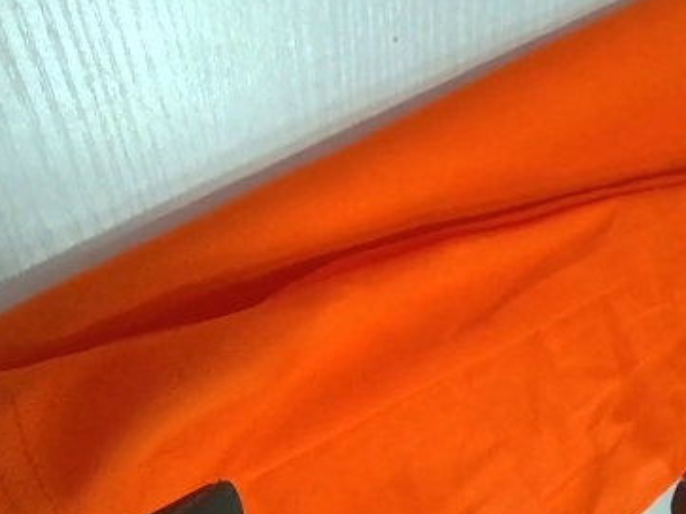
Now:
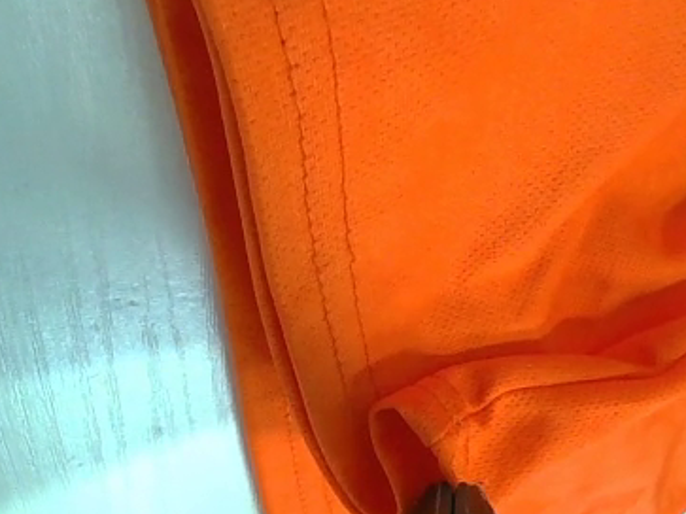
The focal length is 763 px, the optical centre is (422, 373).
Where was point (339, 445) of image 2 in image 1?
out of view
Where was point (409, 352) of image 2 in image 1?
out of view
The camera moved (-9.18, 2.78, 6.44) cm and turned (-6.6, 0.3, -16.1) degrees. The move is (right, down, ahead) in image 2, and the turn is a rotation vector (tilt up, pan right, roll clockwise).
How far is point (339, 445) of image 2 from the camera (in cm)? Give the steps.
In image 1: out of view, so can't triangulate
Depth by eye: about 16.9 cm
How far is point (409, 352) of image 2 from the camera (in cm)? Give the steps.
In image 1: out of view, so can't triangulate
Depth by eye: about 17.3 cm
